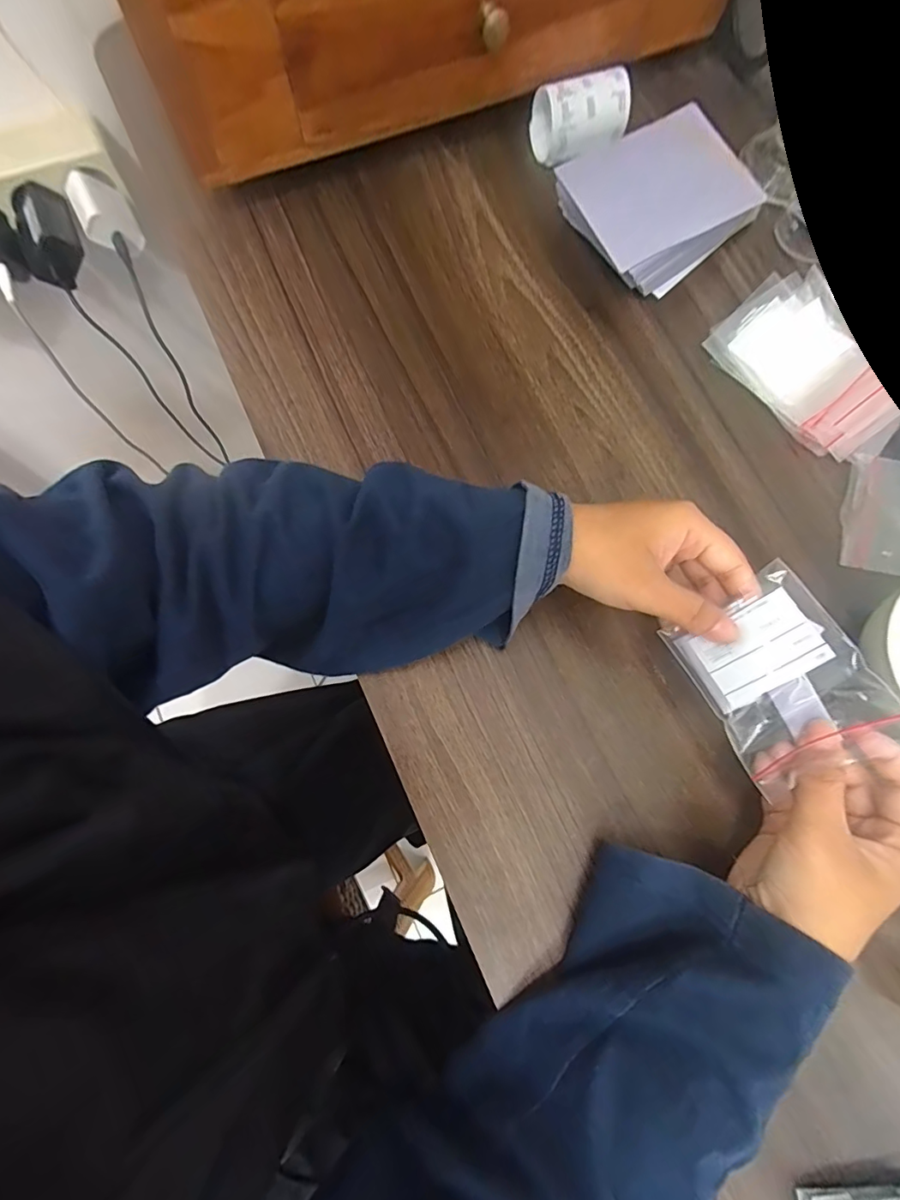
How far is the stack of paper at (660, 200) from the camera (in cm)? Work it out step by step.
Endpoints: (592, 246), (724, 140)
True size ≈ 11.1 cm
Size in the image = √((724 − 592)² + (246 − 140)²) = 169 px
Focal length ≈ 500 px
Depth = focal length × true size ÷ size in the image = 500 × 11.1 ÷ 169 = 32.8 cm
